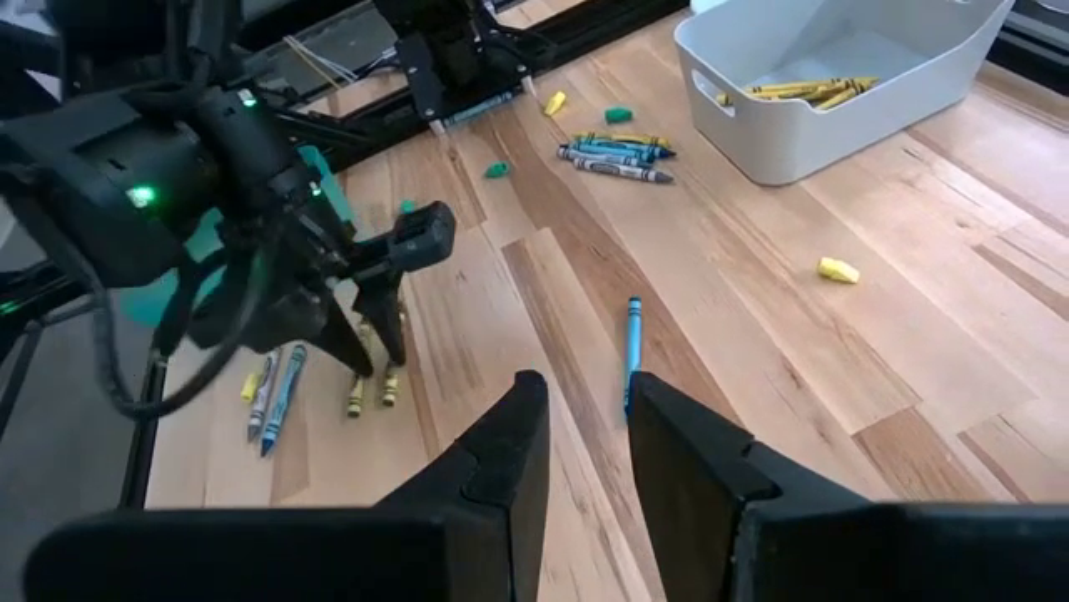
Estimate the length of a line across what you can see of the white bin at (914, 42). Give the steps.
Physical size: about 19.6 cm
Edges: (689, 92), (966, 92)
Size in pixels = 966 - 689 = 277 px
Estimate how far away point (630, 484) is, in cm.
30.6
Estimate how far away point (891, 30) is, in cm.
44.5
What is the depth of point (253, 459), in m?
0.390
